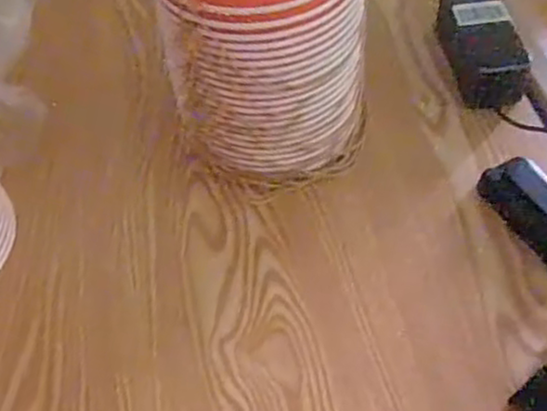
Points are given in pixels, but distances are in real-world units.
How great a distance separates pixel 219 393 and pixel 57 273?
0.177 m

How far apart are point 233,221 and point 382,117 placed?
17.8cm

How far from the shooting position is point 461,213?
58.9 cm

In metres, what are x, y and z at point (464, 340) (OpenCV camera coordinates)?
(0.144, 0.101, 0.518)

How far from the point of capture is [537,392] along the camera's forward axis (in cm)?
46.7

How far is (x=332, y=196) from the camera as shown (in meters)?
0.604

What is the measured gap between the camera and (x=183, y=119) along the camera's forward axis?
60.3 cm

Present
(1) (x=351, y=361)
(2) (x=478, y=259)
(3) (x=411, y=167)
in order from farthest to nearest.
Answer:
(3) (x=411, y=167)
(2) (x=478, y=259)
(1) (x=351, y=361)

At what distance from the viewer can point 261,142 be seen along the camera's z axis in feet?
1.914

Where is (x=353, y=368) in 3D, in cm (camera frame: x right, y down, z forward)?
(5.9, 12.0, 50.7)

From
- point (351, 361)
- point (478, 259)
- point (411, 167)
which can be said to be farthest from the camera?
point (411, 167)

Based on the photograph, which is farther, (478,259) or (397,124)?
(397,124)

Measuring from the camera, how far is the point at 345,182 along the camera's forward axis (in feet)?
2.010

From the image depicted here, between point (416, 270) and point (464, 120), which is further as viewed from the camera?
point (464, 120)

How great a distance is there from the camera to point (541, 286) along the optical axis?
543 millimetres

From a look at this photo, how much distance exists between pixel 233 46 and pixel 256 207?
0.479 feet

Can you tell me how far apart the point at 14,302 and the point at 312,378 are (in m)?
0.247

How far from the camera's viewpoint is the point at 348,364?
50.9cm

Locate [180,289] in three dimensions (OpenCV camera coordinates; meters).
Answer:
(-0.073, 0.067, 0.554)

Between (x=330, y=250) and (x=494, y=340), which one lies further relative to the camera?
(x=330, y=250)

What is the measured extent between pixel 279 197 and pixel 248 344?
0.139 metres

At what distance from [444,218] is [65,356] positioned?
0.324 meters

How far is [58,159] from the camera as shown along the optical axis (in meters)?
0.649
